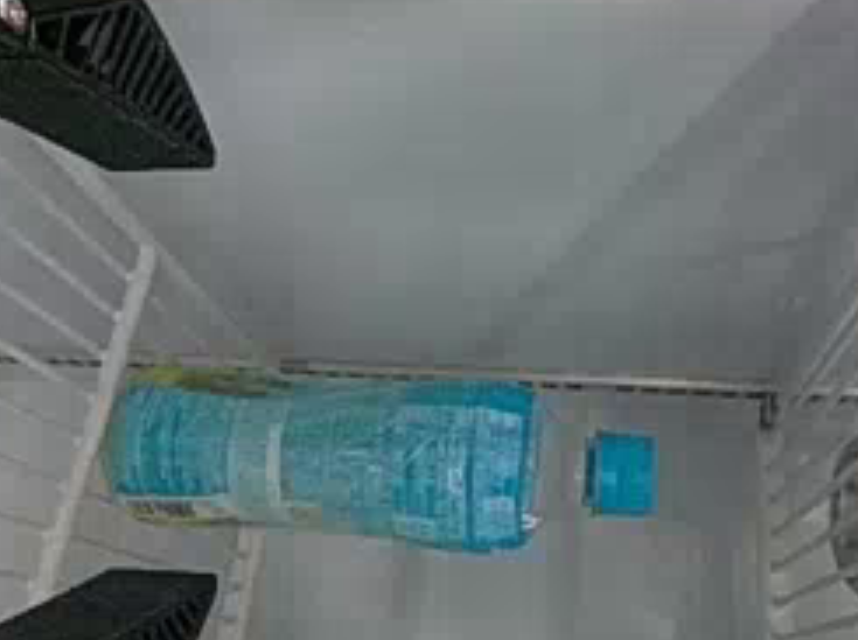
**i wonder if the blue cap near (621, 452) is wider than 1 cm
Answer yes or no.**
yes

